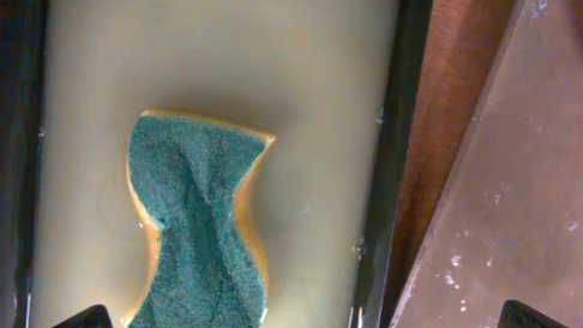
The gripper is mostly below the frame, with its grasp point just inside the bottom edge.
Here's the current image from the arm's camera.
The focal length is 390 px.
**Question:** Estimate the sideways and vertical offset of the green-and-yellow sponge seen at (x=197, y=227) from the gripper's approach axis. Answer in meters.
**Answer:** left by 0.054, then down by 0.030

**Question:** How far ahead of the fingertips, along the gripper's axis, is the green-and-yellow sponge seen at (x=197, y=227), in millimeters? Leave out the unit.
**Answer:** 93

